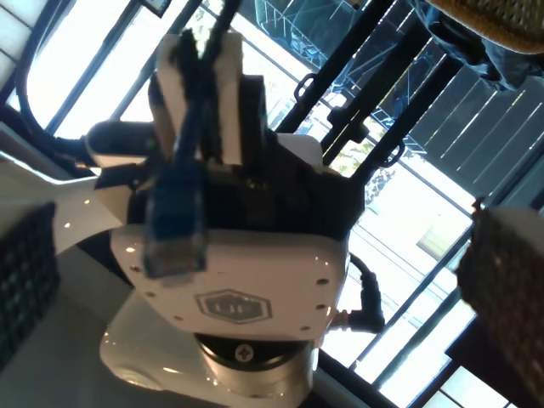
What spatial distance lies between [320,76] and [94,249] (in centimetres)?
128.5

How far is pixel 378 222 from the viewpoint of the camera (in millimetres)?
2908

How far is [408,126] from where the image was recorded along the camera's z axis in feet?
7.783

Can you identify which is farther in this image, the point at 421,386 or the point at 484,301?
the point at 421,386

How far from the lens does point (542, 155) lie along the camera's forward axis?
9.108 feet

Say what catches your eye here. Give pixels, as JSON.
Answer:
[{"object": "plug", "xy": [174, 230]}]

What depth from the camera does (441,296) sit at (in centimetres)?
248.1

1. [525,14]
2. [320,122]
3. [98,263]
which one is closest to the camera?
[525,14]

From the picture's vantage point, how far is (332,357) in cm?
247.0

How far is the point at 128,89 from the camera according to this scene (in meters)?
2.525

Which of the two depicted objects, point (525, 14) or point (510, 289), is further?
point (525, 14)

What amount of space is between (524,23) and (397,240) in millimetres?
1677

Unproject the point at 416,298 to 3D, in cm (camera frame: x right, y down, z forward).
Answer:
(71.1, 44.5, 253.0)

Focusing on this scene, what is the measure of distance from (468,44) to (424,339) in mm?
1322

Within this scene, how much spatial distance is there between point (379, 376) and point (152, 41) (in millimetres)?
1899

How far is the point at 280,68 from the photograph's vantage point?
2.918 meters

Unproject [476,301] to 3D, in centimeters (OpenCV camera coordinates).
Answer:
(5.2, 2.4, 13.1)

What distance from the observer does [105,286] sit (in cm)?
238.8
